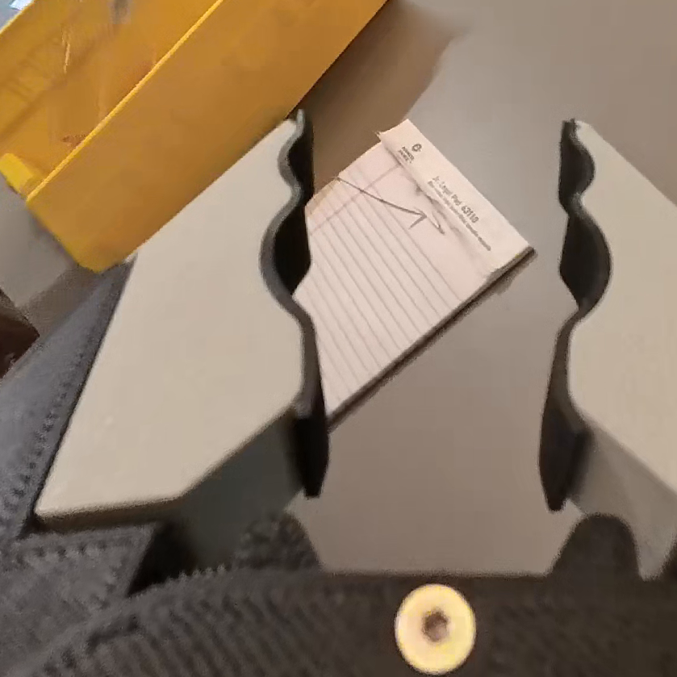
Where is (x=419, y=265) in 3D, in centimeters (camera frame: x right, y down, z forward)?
(4.6, -4.1, 34.3)

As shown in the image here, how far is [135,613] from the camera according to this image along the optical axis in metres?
0.061

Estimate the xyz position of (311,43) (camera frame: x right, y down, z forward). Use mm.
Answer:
(-17, -204, 420)

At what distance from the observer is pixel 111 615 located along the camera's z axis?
61 mm

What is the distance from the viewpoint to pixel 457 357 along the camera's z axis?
315 mm

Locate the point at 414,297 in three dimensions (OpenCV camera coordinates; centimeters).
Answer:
(4.3, -2.4, 33.8)

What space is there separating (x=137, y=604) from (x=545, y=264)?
0.278 metres

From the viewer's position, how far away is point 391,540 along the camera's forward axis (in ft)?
0.990

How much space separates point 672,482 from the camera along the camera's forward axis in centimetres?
6.5

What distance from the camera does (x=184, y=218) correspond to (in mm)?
104

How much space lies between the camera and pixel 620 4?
335mm

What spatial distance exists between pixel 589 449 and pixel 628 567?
1.4 centimetres

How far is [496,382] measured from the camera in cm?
30.0

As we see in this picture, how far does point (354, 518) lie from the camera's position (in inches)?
12.38
